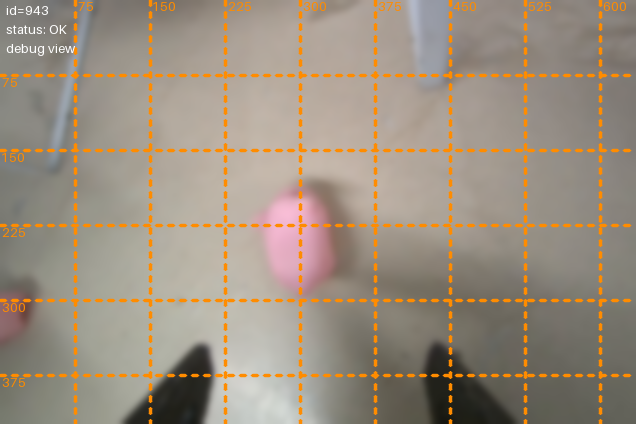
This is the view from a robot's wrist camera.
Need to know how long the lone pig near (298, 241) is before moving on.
4.2 centimetres
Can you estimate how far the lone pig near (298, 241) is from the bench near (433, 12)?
9.7 centimetres
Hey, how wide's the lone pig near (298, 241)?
3.0 centimetres
